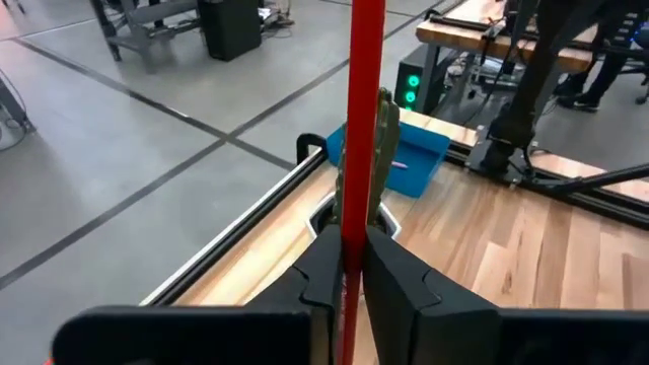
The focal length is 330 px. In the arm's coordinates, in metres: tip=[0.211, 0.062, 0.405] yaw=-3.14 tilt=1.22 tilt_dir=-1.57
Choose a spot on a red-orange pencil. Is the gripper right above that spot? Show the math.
Red-orange pencil: at (363, 112)
Where the gripper would land: (357, 242)
Offset right in the picture ≈ -0.002 m
Offset up in the picture ≈ 0.002 m
Picture right, in the arm's axes = (cos(yaw), sin(yaw)) = (cos(-3.14), sin(-3.14)) = (-1.000, -0.002)
Picture up, in the arm's axes = (-sin(yaw), cos(yaw)) = (0.002, -1.000)
Move = offset right · picture right + offset up · picture up = -0.002 · (-1.000, -0.002) + 0.002 · (0.002, -1.000) = (0.002, -0.002) m
Target = tip + move = (0.211, 0.062) + (0.002, -0.002) = (0.213, 0.060) m
Distance to move = √(0.002² + (-0.002)²) = 0.003 m
Lined up (within 0.02 m)? 0.003 < 0.02, so yes
